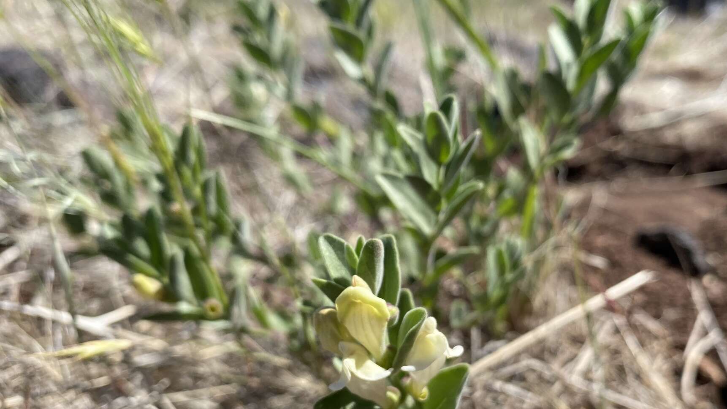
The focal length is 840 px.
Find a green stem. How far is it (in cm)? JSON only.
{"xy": [279, 141], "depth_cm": 26.5}
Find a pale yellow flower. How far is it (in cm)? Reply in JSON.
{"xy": [364, 317], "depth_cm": 19.3}
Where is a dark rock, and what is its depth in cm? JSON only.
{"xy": [675, 247], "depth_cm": 36.3}
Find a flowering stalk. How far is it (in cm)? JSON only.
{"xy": [386, 359], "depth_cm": 20.8}
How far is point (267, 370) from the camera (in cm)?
29.4
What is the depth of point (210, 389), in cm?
29.3
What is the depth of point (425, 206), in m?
0.236
